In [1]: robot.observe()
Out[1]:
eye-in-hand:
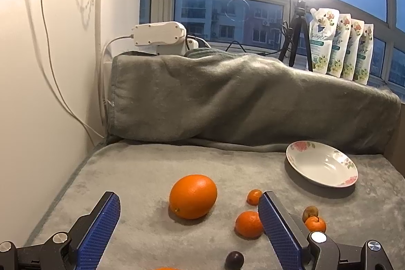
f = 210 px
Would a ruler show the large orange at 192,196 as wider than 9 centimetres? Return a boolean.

False

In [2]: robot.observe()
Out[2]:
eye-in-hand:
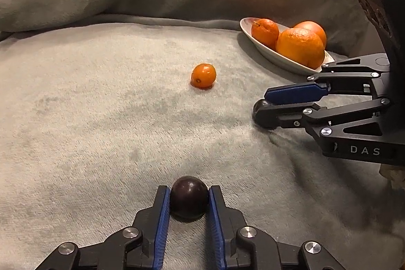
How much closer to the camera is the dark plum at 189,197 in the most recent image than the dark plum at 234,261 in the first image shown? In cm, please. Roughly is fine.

11 centimetres.

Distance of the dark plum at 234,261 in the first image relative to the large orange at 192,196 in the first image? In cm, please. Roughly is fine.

Approx. 11 centimetres.

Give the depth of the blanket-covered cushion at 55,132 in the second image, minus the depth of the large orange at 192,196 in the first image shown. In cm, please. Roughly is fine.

-14 centimetres.

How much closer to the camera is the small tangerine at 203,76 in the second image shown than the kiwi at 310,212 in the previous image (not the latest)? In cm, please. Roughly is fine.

8 centimetres.

